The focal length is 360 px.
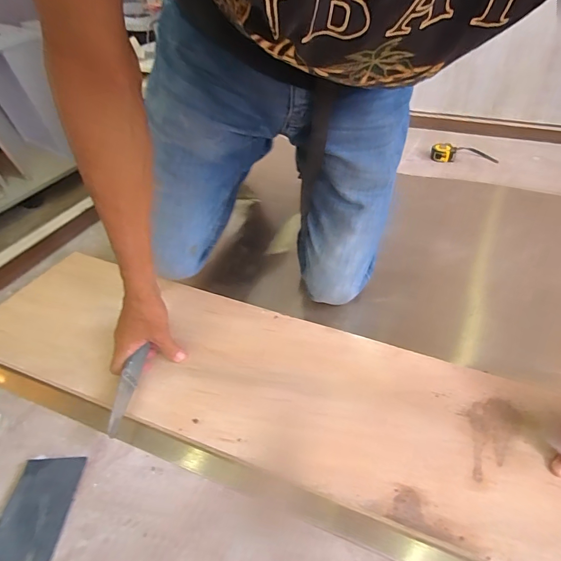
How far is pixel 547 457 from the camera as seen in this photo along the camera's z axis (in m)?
0.395

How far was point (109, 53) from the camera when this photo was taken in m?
0.317

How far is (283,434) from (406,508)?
0.558 feet

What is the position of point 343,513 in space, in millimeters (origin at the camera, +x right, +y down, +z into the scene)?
(73, 264, 388)

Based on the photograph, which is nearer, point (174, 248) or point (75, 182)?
point (174, 248)

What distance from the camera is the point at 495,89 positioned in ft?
3.879

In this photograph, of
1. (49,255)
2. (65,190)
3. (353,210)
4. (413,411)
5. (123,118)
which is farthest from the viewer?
(65,190)

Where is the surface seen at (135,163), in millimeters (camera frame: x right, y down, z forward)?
(-144, -117, 398)

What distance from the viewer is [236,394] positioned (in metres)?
0.503

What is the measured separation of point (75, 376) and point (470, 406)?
56.2cm

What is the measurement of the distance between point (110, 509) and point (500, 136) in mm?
1398

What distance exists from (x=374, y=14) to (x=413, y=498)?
1.465 ft

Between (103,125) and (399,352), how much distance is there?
46.3 centimetres

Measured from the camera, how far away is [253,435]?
46.5 centimetres

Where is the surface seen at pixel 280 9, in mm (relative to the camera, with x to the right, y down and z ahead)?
(2, -140, 198)

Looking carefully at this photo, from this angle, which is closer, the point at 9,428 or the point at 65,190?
the point at 9,428

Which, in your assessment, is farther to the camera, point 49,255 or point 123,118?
point 49,255

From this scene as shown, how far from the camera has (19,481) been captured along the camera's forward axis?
458mm

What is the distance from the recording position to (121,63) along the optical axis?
0.332m

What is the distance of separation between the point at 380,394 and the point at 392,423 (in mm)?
47

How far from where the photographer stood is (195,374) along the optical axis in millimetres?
533

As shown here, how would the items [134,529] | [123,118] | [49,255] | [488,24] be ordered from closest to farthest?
[488,24] < [123,118] < [134,529] < [49,255]

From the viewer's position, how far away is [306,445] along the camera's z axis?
45.0 cm
